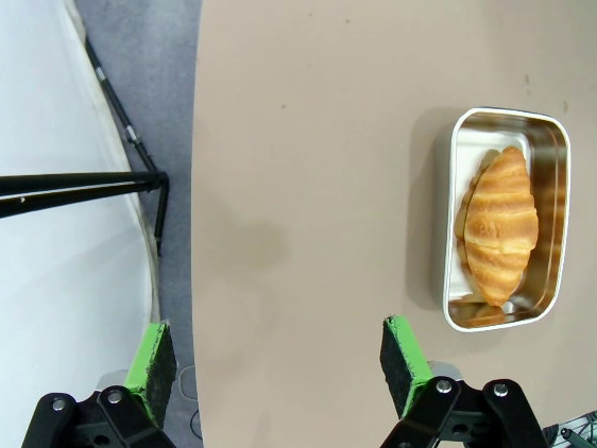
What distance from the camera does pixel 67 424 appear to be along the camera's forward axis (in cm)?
7.8

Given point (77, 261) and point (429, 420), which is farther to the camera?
point (77, 261)

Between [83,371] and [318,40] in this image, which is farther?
[83,371]

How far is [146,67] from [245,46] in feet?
3.084

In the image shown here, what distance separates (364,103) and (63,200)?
441 millimetres

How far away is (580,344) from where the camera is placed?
37.2 cm

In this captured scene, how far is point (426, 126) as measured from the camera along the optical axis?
1.071 ft

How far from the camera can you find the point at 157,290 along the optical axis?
1.144m

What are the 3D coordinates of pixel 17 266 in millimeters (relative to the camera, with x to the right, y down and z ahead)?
(-519, 78, 578)

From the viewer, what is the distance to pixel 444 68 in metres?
0.319

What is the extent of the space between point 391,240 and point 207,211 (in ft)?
0.541

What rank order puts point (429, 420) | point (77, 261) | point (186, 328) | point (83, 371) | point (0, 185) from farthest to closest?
point (186, 328)
point (77, 261)
point (83, 371)
point (0, 185)
point (429, 420)

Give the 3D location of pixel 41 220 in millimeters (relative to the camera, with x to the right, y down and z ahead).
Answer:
(-524, -9, 669)

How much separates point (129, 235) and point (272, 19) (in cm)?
88.9

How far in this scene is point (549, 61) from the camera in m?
0.320

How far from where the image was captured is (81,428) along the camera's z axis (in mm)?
83

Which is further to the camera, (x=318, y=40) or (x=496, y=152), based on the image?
(x=496, y=152)

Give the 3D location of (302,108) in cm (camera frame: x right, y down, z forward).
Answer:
(0.3, -9.8, 32.0)

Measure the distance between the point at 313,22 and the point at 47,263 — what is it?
2.249 ft

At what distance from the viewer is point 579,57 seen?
0.320 metres

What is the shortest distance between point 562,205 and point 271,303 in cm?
28.8

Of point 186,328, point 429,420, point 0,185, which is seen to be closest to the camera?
point 429,420

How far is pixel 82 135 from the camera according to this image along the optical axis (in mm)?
955
